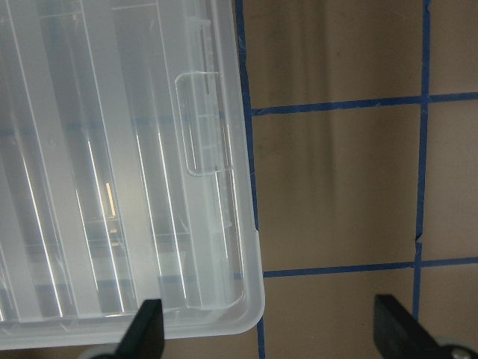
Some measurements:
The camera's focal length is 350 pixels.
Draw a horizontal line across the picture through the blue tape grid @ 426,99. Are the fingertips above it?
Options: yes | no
no
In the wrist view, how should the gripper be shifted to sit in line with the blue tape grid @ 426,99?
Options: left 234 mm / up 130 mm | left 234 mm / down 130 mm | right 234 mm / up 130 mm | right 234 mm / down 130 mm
right 234 mm / up 130 mm
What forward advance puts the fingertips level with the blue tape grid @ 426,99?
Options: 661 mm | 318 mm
318 mm
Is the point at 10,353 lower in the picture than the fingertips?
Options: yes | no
yes
